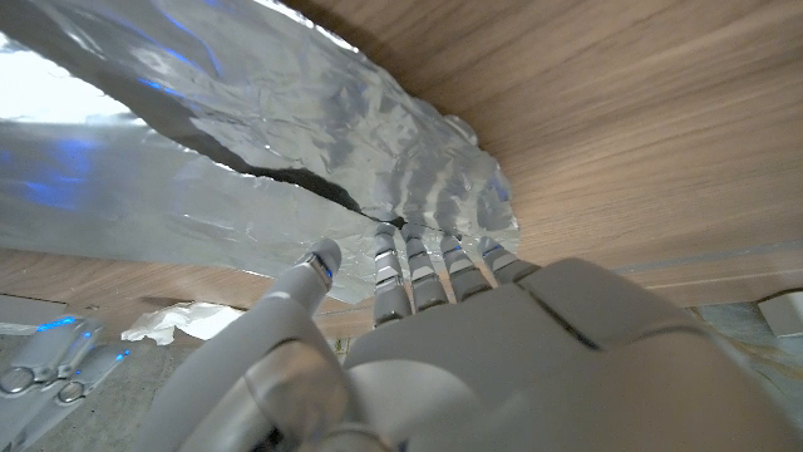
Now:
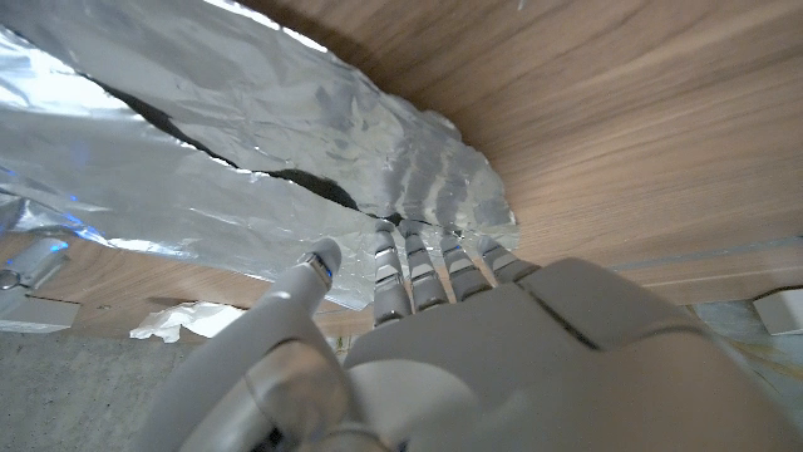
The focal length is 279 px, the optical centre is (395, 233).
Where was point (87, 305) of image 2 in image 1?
[73, 305]
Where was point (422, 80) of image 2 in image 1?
[435, 77]
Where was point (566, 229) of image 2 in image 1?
[567, 231]
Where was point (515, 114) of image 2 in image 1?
[525, 114]
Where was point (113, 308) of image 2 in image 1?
[102, 309]
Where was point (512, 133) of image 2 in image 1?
[521, 133]
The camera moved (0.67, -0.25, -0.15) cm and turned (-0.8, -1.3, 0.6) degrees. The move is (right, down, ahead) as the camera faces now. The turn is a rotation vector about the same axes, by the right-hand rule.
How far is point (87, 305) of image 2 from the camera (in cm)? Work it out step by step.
Match in image 1: (73, 305)
Lens distortion: small
Without the rotation = (73, 305) rotated by (0.8, 1.3, -0.6) degrees = (89, 302)
Shift in y = 302 - 305 = -3 px, too small to triangulate
Estimated depth ~ 38.5 cm
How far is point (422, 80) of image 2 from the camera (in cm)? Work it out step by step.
Match in image 1: (435, 77)
Lens distortion: small, but non-square pixels can throw off triangulation
Estimated depth ~ 10.4 cm
